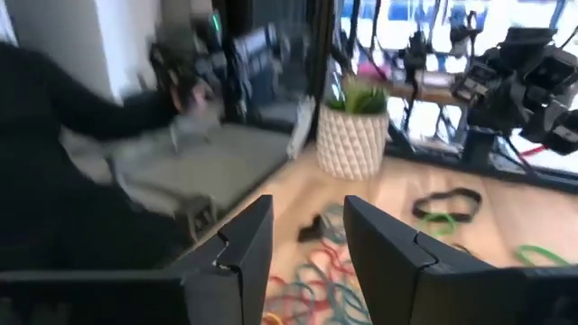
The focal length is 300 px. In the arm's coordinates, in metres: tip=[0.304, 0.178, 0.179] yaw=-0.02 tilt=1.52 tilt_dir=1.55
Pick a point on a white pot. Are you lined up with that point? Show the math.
White pot: pixel (352, 134)
Spot straight below the gripper: below the image
Error right in the image ~ 0.106 m
Error up in the image ~ 0.402 m
Image right, in the arm's axes = (cos(yaw), sin(yaw)) = (cos(-0.02), sin(-0.02)) = (1.000, -0.020)
Image up, in the arm's axes = (-sin(yaw), cos(yaw)) = (0.020, 1.000)
Move = error right * image right + error up * image up = 0.106 * (1.000, -0.020) + 0.402 * (0.020, 1.000) = (0.114, 0.400) m
Goal = tip + move = (0.304, 0.178) + (0.114, 0.400) = (0.418, 0.578) m
Distance to move = sqrt(0.114**2 + 0.400**2) = 0.416 m
Lined up (within 0.02 m)? 0.416 >= 0.02, so no
